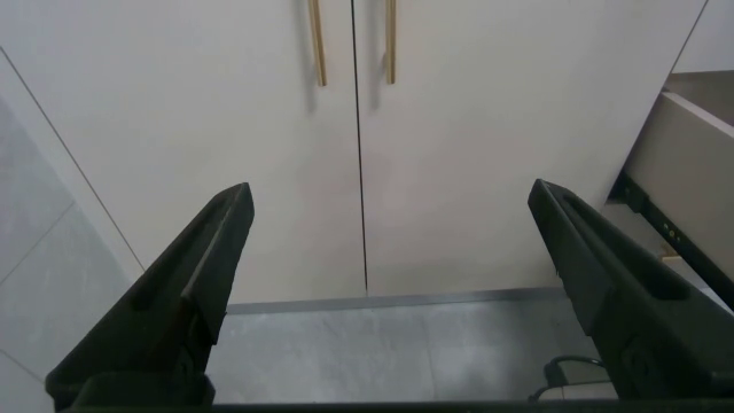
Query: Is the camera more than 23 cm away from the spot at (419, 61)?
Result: yep
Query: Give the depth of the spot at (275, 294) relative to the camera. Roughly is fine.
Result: 75 cm
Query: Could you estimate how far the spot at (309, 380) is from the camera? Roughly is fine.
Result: 77 cm
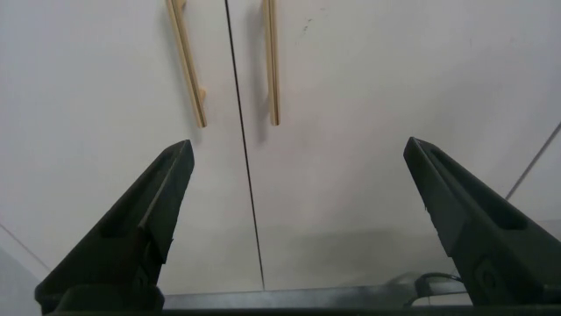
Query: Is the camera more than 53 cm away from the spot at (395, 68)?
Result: nope
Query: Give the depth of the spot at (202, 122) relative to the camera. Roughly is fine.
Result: 31 cm
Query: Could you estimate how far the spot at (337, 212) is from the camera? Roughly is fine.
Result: 45 cm
